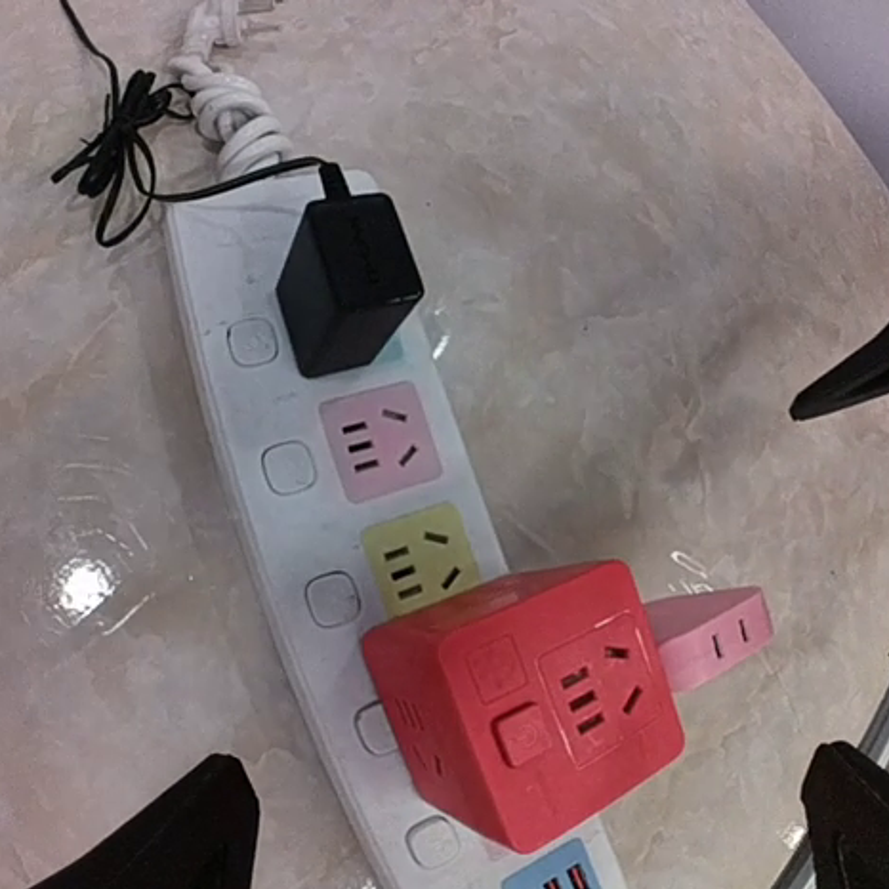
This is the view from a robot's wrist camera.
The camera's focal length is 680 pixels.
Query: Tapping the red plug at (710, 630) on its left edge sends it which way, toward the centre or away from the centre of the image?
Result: Away from the centre
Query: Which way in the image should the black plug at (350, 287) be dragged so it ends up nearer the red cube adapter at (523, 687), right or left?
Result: Right
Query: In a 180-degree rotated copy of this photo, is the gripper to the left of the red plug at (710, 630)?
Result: No
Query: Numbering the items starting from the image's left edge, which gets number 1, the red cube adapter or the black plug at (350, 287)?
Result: The black plug
